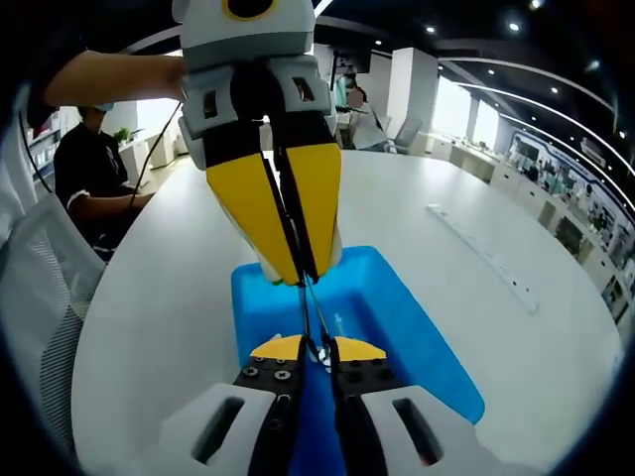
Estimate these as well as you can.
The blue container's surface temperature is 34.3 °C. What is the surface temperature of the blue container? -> 34.3 °C
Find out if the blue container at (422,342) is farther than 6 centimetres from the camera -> Yes.
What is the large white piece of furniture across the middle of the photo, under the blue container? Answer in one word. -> table
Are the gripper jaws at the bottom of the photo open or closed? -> nearly closed
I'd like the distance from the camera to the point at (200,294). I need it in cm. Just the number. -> 18.6
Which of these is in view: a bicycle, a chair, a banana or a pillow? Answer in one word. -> chair
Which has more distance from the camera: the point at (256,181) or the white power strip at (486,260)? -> white power strip at (486,260)
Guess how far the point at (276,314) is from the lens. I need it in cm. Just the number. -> 17.5
